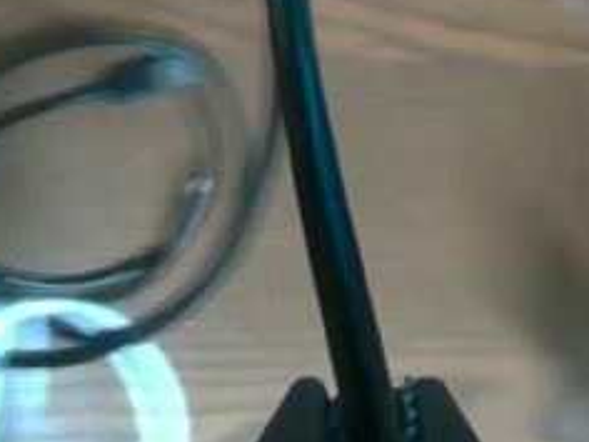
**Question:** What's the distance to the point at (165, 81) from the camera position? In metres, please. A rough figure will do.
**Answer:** 0.39 m

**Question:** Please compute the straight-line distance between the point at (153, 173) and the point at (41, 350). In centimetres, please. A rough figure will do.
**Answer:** 9 cm

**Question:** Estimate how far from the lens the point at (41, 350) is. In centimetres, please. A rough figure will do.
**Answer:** 37 cm

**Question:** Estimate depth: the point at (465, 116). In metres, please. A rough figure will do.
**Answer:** 0.45 m

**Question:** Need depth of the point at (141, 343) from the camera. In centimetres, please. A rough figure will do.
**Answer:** 38 cm

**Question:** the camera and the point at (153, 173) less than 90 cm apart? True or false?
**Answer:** true

